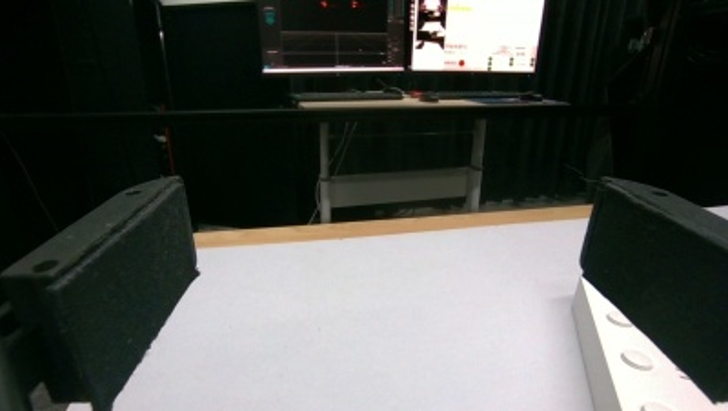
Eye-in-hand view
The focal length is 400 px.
**Question:** the depth at the spot at pixel (339, 37)? No need to be exact.
**Answer:** 167 centimeters.

**Question:** Now determine: the point at pixel (634, 371) or the spot at pixel (388, 228), which is farther from the camera?
**Answer:** The spot at pixel (388, 228).

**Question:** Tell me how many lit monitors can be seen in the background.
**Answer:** Two lit monitors can be seen in the background.

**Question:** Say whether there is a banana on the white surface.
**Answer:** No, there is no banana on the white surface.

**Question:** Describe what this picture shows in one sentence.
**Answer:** Two dark gripper fingers reach over a white tabletop with a white studded block at the right, while a desk with lit screens stands in the dark background.

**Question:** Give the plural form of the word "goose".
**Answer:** The plural of "goose" is "geese".

**Question:** Tell me the distance between the camera and the spot at pixel (428, 346). No need to be exact.
**Answer:** 28 centimeters.

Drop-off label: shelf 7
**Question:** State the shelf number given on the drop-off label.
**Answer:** The drop-off label gives shelf 7.

